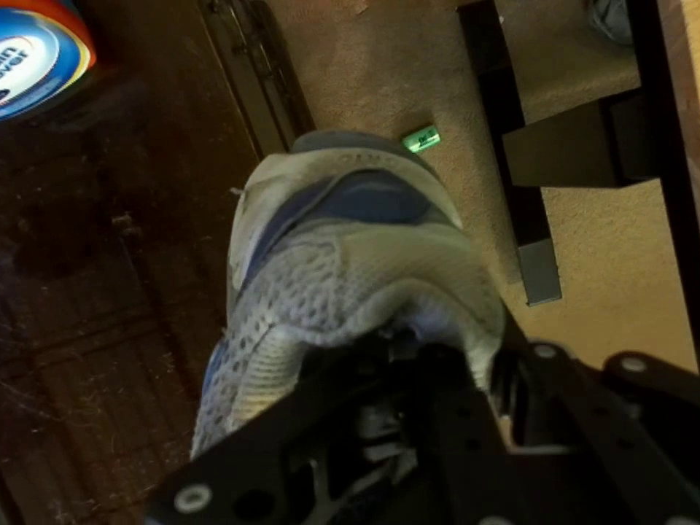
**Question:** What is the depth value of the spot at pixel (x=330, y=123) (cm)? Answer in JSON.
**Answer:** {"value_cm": 117.9}

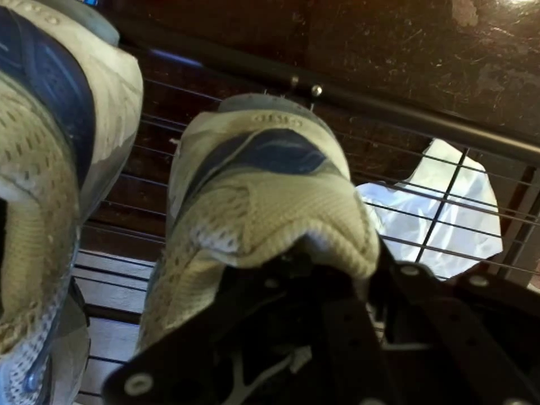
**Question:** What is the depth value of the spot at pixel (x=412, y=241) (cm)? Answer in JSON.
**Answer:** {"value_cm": 59.5}

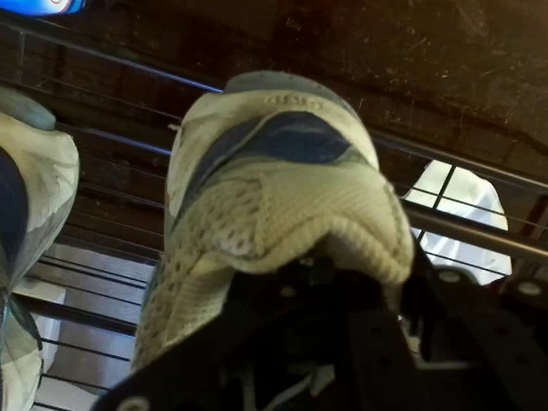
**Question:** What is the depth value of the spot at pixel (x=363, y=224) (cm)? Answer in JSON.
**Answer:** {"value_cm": 12.4}

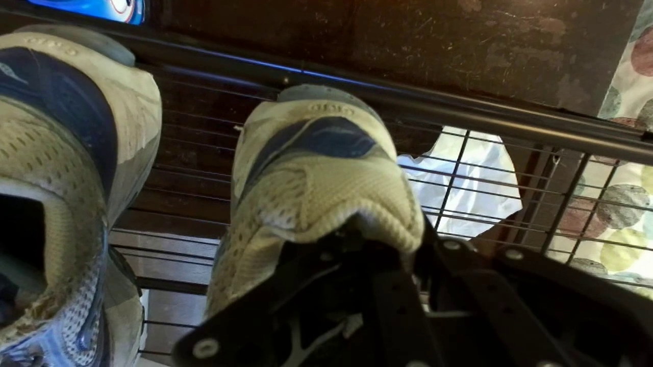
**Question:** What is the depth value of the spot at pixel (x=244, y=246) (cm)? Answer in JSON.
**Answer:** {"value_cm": 12.9}

